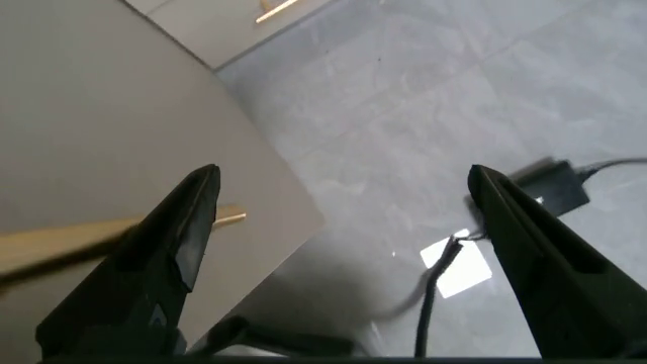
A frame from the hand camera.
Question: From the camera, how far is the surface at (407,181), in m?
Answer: around 0.719 meters

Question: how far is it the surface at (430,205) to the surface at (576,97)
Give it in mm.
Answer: around 371 millimeters

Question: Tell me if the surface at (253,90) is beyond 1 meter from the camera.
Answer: no

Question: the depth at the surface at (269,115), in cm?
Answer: around 76.6 centimeters

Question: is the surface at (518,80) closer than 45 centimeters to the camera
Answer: no

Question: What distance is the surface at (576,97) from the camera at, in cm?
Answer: around 67.0 centimeters

